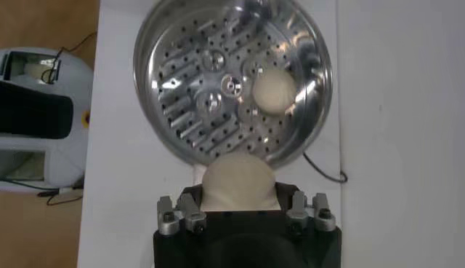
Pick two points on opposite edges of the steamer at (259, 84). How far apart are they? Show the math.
Real span ≈ 28.7 cm
Endpoints: (135, 84), (332, 84)
Span in pixels = 332 − 135 = 197 px
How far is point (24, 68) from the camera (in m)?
1.008
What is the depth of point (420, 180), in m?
0.628
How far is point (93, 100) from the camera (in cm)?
50.6
